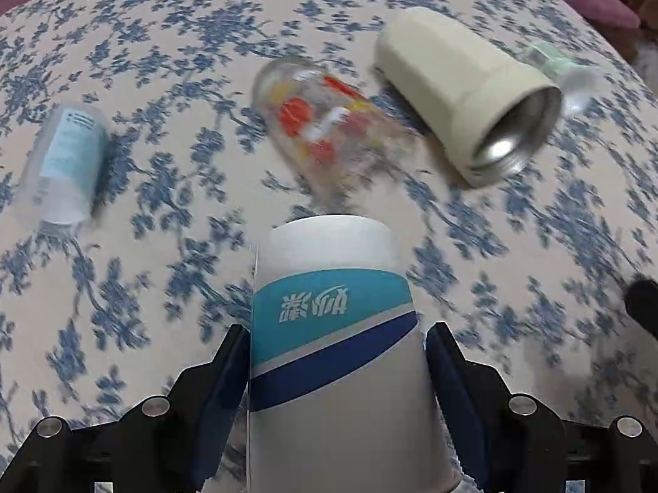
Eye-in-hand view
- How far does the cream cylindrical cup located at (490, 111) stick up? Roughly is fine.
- 3 inches.
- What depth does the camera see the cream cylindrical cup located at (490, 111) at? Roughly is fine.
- 8 inches.
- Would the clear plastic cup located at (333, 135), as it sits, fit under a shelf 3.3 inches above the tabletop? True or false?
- True.
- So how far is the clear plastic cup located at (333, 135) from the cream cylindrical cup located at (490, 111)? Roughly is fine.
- 4 inches.
